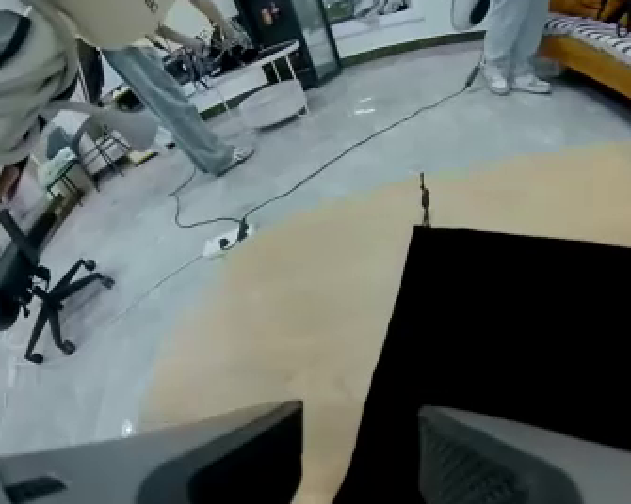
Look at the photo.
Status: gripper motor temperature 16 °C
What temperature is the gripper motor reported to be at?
The gripper motor is reported to be at 16 °C.
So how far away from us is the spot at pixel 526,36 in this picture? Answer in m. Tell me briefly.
Close to 1.058 m.
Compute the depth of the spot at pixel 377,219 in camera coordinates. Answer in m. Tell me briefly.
0.271 m.
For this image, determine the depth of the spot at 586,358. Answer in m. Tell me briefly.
0.121 m.
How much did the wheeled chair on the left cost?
Can't tell from the photo
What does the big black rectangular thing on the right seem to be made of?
It seems to be made of dark fabric.
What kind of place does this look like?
An indoor room with people
